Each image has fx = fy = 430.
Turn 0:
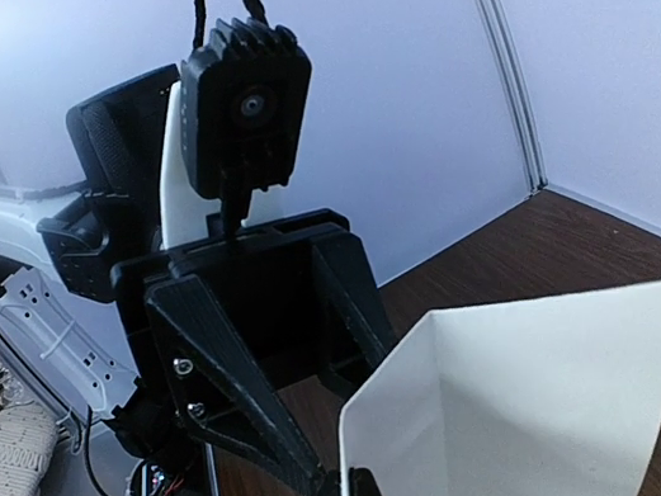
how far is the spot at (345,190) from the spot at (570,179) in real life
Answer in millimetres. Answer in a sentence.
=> They're about 412 mm apart.
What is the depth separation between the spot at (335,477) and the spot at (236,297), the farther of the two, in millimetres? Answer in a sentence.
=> I'd say 70 mm.
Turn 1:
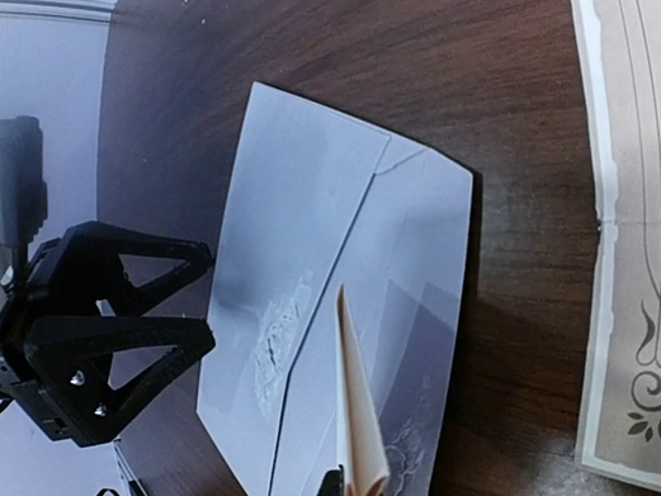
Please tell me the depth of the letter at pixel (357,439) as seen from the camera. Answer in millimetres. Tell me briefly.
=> Depth: 83 mm.
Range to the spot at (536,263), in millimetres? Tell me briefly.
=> Looks like 99 mm.
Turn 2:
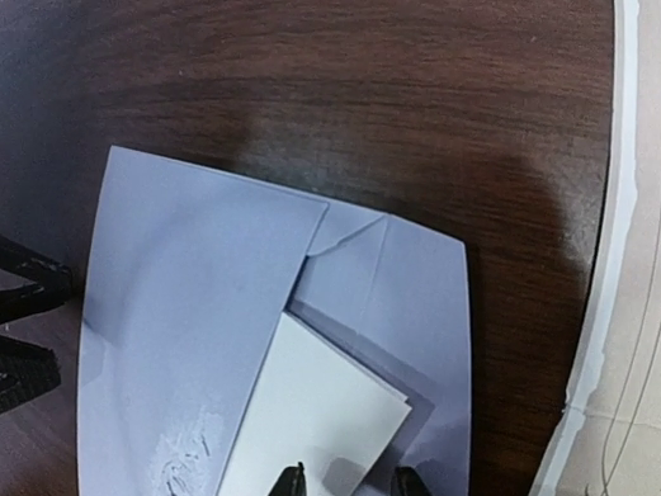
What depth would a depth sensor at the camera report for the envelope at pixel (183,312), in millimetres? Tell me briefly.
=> Looks like 125 mm.
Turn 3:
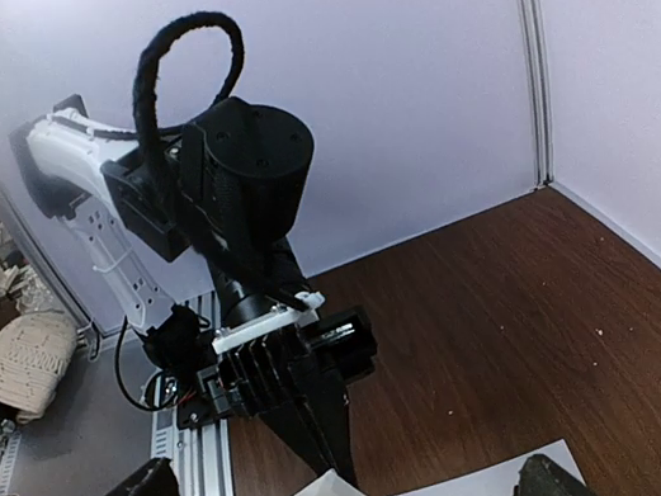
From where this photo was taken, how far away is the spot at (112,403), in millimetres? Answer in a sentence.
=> The depth is 646 mm.
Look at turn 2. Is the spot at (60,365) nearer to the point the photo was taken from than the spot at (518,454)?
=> nope
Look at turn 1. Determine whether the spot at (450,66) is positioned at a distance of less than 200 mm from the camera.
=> yep
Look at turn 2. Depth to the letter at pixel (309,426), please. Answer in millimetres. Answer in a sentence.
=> The depth is 103 mm.
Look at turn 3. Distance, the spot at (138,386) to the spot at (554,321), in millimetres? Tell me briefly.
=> About 670 mm apart.
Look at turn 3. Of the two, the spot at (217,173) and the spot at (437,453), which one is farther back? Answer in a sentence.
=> The spot at (437,453) sits farther back.
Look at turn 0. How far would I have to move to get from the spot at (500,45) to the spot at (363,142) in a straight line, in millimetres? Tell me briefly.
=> Somewhere around 311 mm.
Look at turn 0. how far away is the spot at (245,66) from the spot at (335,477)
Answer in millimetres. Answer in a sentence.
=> They're about 106 mm apart.
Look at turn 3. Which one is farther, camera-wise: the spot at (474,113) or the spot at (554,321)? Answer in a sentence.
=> The spot at (474,113) is the farther one.
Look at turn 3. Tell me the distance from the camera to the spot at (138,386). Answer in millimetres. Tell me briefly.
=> Looks like 667 mm.
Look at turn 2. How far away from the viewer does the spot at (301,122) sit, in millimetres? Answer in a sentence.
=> The spot at (301,122) sits about 111 mm away.
